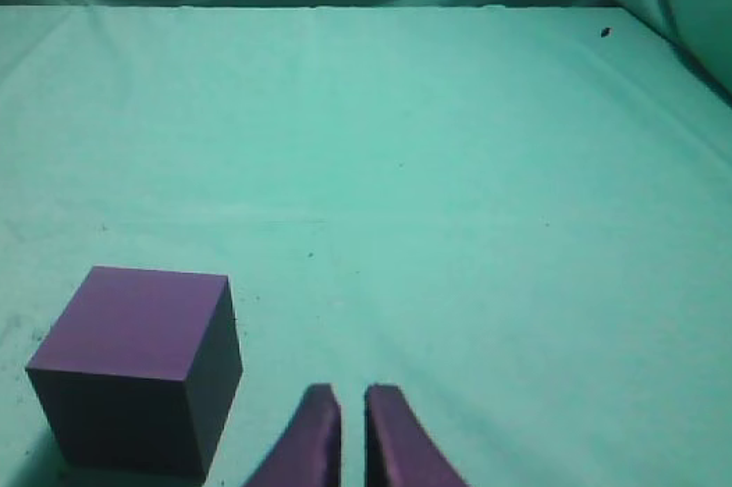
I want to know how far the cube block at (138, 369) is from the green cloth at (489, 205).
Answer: 22.9 centimeters
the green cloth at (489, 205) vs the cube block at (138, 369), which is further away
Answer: The green cloth
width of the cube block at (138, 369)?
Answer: 7.9 centimeters
